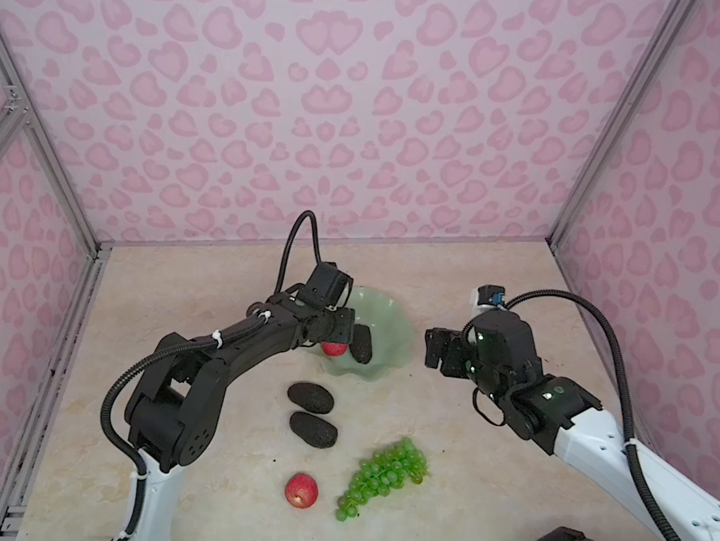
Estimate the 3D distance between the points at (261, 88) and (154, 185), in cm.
35.0
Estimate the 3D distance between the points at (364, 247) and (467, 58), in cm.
47.4
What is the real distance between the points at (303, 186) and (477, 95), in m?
0.415
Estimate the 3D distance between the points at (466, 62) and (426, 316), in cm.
52.3
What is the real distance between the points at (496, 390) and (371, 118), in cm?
62.8
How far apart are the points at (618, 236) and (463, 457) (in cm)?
59.2
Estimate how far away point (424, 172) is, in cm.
111.7
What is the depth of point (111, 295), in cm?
114.5
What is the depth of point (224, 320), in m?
1.091
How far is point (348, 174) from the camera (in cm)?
111.8
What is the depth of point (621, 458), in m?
0.498
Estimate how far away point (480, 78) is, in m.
0.953
